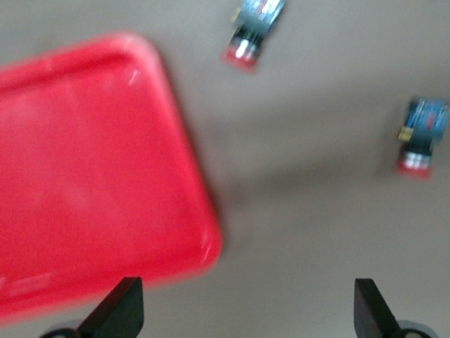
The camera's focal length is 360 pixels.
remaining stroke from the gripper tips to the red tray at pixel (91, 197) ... 241 millimetres
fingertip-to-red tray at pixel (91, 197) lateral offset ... left 196 millimetres
